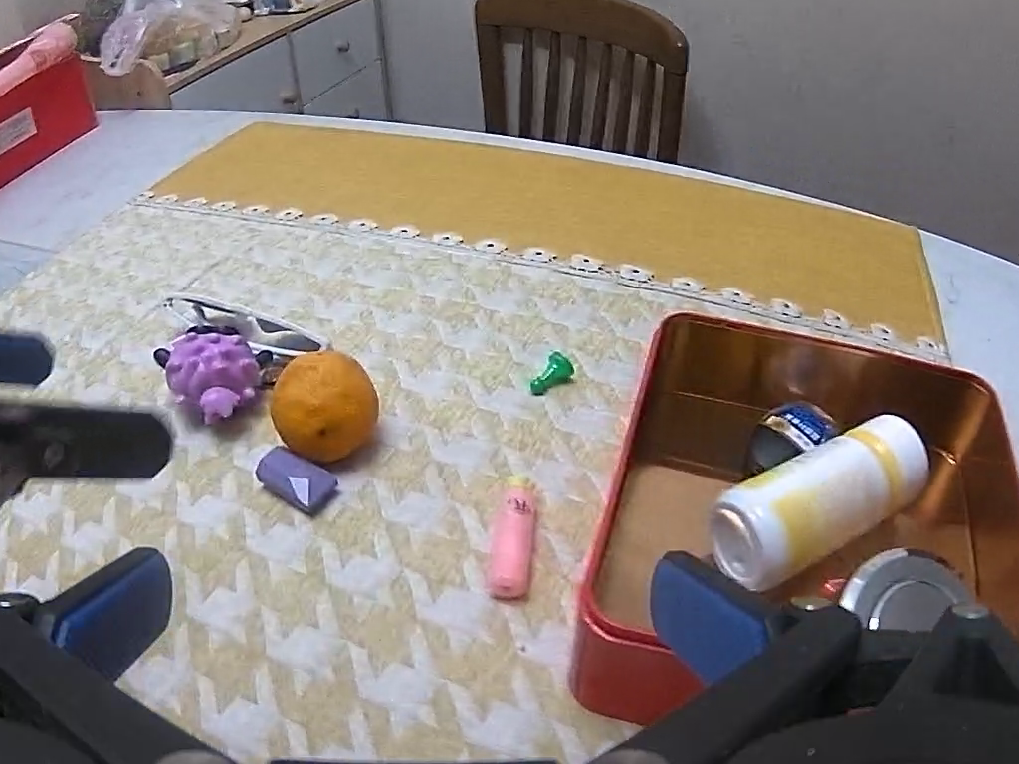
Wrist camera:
**Compare the depth of the white bottle and the purple block seen at (289, 476). Which is farther? Tell me briefly.**
That's the purple block.

**Could you tell me the width of the purple spiky toy, in inches? Tell me briefly.**
Roughly 1.9 in.

**Estimate how far the round orange fruit seen at (321, 403) lies from the white bottle seen at (808, 506) in the physical scene. (in inches) Tell me briefly.**
About 8.8 in apart.

**Determine whether the round orange fruit is narrower than 0.96 in. Answer yes or no.**
No.

**How far off is the purple spiky toy from whoever took this picture, in inches? Tell me briefly.**
Roughly 15.2 in.

**Distance of the round orange fruit from the lens, in inches? Tell me briefly.**
That's 13.8 in.

